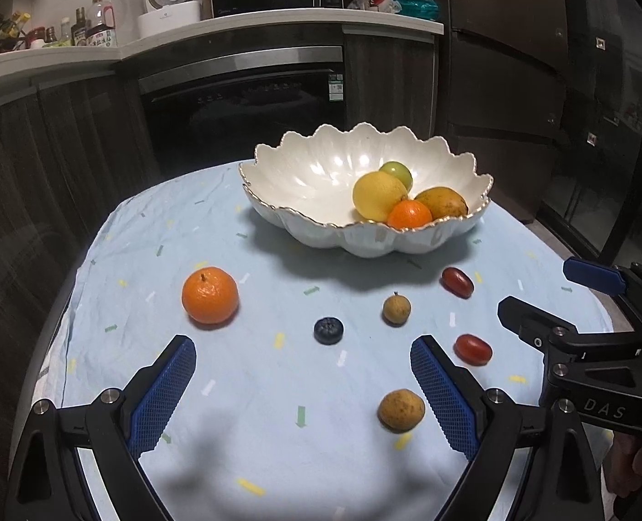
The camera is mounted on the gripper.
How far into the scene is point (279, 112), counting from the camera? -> 28.5 inches
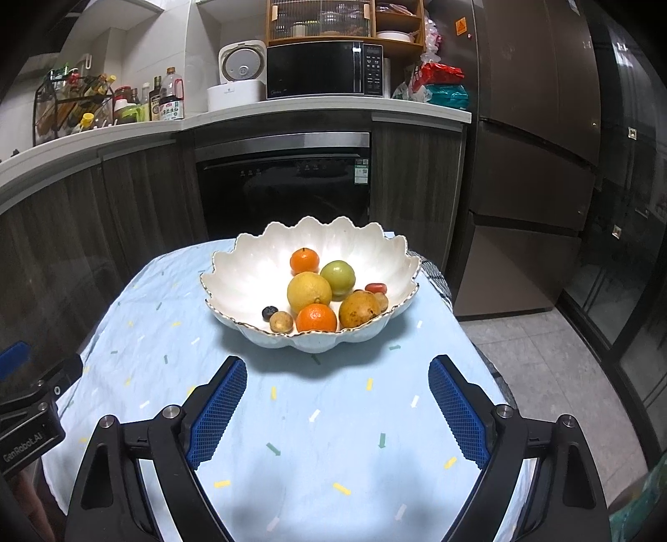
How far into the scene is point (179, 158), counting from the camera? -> 26.2 inches
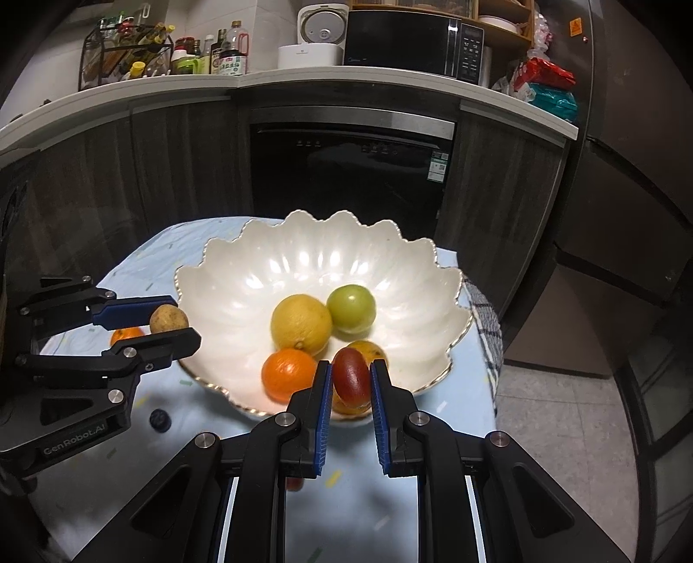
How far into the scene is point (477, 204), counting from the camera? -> 25.7 inches
